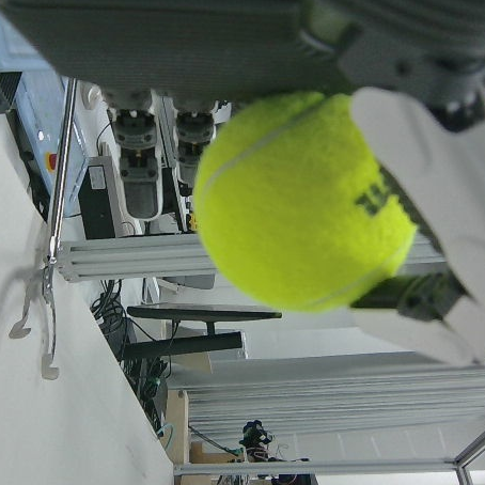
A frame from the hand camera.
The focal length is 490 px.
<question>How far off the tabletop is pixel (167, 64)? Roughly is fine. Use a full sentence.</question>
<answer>Relative to the tabletop, the height of pixel (167, 64) is 25 cm.</answer>
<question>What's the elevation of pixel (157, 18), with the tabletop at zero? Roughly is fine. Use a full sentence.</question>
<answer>Relative to the tabletop, the height of pixel (157, 18) is 25 cm.</answer>
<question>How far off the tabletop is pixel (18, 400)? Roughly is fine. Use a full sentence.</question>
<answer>Pixel (18, 400) is 0 cm above the tabletop.</answer>
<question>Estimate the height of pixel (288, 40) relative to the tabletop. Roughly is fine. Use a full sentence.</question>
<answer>Measured up from the tabletop, pixel (288, 40) is at 28 cm.</answer>
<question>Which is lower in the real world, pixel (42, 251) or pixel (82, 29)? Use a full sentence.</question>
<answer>Of pixel (42, 251) and pixel (82, 29), pixel (42, 251) is lower.</answer>
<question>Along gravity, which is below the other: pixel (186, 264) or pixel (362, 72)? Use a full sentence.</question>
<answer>The one that's lower is pixel (186, 264).</answer>
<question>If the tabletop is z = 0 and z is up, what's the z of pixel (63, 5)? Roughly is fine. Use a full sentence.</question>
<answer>Pixel (63, 5) is 24 cm above the tabletop.</answer>
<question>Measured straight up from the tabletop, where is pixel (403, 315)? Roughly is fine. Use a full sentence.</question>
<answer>Pixel (403, 315) is 30 cm above the tabletop.</answer>
